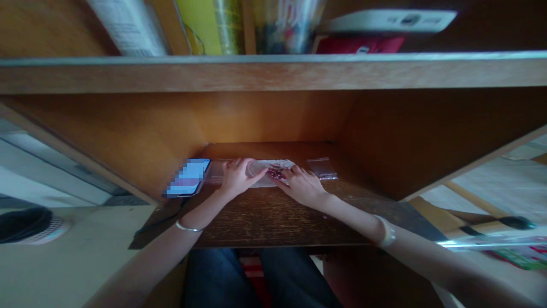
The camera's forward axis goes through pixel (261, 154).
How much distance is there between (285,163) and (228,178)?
0.216 m

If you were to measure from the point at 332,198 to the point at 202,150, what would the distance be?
47.0 centimetres

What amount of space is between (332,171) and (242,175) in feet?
0.922

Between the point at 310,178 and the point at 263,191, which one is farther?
the point at 263,191

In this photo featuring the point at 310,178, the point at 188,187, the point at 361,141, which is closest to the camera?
the point at 310,178

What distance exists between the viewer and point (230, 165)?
352mm

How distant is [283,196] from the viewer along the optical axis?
345 millimetres

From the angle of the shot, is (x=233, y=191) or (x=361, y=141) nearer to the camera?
(x=233, y=191)

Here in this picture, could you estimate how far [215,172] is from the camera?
41.8 cm

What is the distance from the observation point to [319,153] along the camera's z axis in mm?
530

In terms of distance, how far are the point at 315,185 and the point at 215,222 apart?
9.51 inches

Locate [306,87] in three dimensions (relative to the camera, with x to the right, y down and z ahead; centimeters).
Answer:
(3.9, -7.7, 11.8)

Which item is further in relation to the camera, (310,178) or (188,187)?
(188,187)

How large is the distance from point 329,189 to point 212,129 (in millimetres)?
481

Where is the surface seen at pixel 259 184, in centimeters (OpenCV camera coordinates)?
(-0.5, 10.9, 38.2)

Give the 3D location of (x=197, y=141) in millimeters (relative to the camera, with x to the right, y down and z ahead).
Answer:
(-232, -67, 500)

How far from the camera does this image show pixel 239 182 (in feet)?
1.018

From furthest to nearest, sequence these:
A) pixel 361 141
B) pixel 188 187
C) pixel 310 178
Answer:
1. pixel 361 141
2. pixel 188 187
3. pixel 310 178

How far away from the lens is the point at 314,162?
1.464ft

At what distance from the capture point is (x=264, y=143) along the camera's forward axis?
0.596 meters

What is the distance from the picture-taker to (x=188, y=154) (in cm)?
45.3

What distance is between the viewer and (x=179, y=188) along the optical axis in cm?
34.0

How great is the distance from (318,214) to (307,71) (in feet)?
1.117
